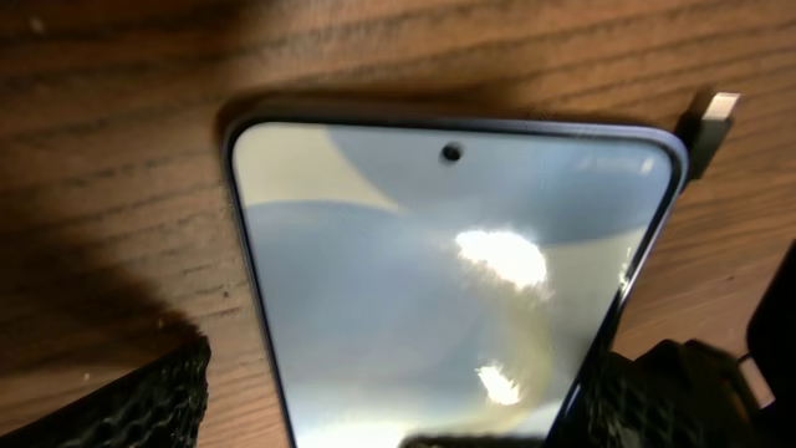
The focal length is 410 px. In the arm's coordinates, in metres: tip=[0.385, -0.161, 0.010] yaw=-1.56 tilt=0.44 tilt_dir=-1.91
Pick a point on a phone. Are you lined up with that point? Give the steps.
Phone: at (449, 235)
Where the gripper would land: (388, 355)
Offset right in the image: about 0.013 m
Offset up in the image: about 0.033 m
Image right, in the arm's axes = (cos(yaw), sin(yaw)) = (cos(-1.56), sin(-1.56)) = (0.011, -1.000)
Image up, in the arm's axes = (-sin(yaw), cos(yaw)) = (1.000, 0.011)
Move = offset right * image right + offset up * image up = 0.013 * (0.011, -1.000) + 0.033 * (1.000, 0.011) = (0.033, -0.013) m
New position = tip + move = (0.385, -0.161) + (0.033, -0.013) = (0.418, -0.174) m
Distance to move = sqrt(0.033^2 + (-0.013)^2) = 0.035 m
Lined up (within 0.02 m)? 0.035 >= 0.02, so no
